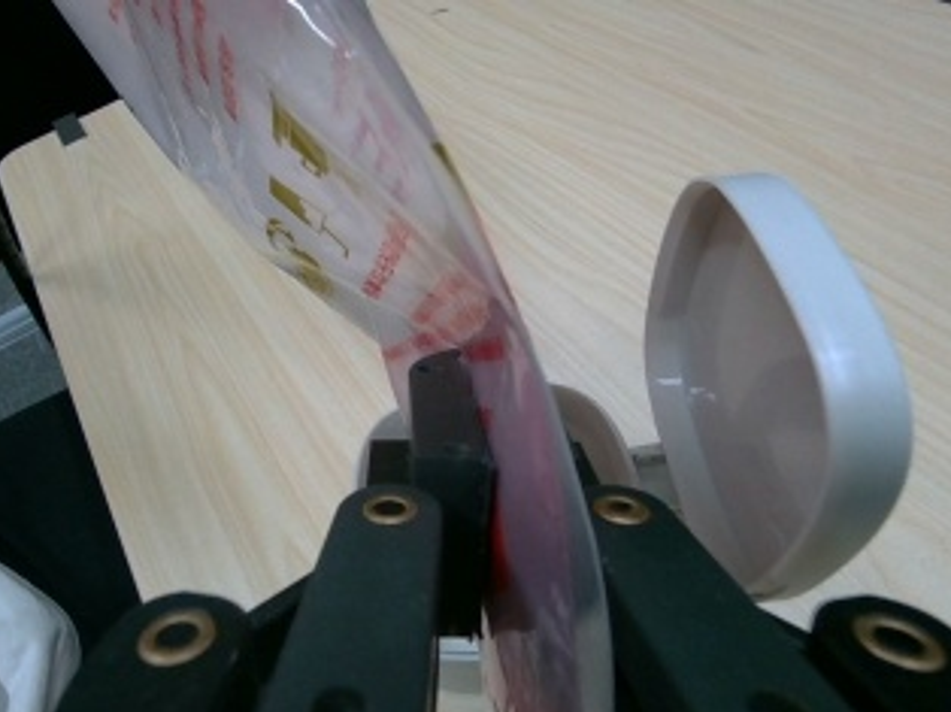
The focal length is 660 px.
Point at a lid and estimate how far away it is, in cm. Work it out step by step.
Position in the image: (779, 398)
Edge pixels: (716, 179), (829, 575)
Apparent size = √((829 − 716)² + (575 − 179)²) = 412 px
True size ≈ 7.1 cm
Distance = focal length × true size ÷ apparent size = 660 × 7.1 ÷ 412 = 11.4 cm
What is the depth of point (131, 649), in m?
0.057
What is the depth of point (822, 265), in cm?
10.0
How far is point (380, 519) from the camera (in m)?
0.074
